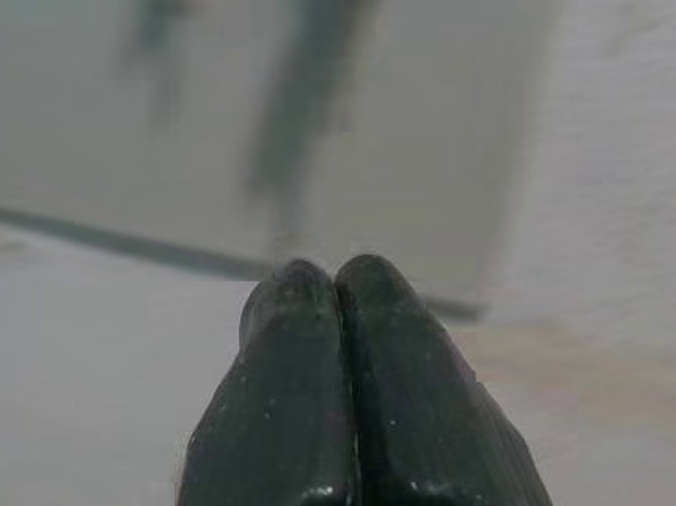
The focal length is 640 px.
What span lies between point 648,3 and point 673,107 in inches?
1.43

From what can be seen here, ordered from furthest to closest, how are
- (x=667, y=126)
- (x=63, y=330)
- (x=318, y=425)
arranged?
(x=63, y=330) → (x=667, y=126) → (x=318, y=425)

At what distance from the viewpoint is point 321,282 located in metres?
0.09

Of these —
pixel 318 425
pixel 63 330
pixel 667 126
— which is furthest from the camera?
pixel 63 330

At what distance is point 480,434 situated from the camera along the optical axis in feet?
0.21

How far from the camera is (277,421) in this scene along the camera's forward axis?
61mm

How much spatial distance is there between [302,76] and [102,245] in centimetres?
12.9

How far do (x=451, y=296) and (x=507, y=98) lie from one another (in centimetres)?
8.2

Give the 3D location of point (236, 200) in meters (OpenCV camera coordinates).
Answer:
(-0.044, -0.023, 0.272)

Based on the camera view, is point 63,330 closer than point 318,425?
No

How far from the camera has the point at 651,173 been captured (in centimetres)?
24.1

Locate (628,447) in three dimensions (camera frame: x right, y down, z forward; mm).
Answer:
(121, 82, 282)

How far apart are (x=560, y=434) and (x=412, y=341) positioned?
0.24 meters

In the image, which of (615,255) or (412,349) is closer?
(412,349)

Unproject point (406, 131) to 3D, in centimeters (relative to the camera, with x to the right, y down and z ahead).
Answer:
(2.6, -4.6, 24.7)

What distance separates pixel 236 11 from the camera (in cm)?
24.3

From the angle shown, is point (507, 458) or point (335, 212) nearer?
point (507, 458)

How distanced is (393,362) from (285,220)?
8.04 inches

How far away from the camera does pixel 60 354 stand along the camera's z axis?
329mm

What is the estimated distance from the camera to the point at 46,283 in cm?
31.4

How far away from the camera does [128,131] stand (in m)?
0.27

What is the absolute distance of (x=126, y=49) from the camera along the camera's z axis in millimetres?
257
